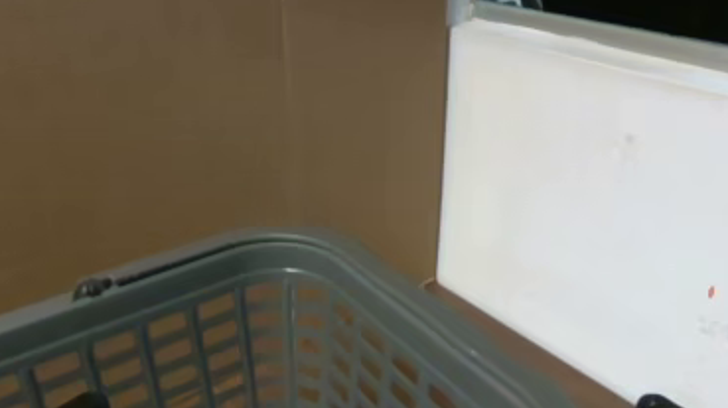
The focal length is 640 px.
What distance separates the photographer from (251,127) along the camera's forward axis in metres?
0.618

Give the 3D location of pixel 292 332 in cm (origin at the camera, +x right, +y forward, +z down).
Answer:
(-5.3, 47.8, 9.5)

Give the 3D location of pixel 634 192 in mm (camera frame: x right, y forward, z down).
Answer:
(263, 621, -11)

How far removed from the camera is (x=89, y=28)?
0.493 meters

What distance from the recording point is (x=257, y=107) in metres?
0.613

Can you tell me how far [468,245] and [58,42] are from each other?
1.738ft

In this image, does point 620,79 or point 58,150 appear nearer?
point 58,150

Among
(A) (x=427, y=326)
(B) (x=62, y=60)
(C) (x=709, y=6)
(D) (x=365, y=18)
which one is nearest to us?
(A) (x=427, y=326)

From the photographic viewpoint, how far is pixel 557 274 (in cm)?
72.5

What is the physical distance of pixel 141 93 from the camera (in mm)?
536

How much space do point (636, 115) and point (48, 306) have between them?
20.31 inches

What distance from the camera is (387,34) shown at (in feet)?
2.239

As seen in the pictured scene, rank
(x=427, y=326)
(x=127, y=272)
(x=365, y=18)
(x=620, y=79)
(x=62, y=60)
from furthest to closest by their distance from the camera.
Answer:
(x=365, y=18), (x=620, y=79), (x=62, y=60), (x=127, y=272), (x=427, y=326)

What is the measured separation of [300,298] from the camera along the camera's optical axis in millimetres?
466

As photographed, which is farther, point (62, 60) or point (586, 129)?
point (586, 129)

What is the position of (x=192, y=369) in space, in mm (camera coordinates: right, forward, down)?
(-124, 463, 120)

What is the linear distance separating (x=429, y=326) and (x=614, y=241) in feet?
1.167

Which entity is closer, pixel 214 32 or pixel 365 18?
pixel 214 32

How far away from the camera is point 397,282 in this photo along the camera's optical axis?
1.335 ft

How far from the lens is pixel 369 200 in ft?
2.483

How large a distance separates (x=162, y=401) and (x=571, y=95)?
472 mm

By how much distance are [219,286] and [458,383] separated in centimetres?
18.6

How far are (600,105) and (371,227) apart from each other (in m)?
0.295
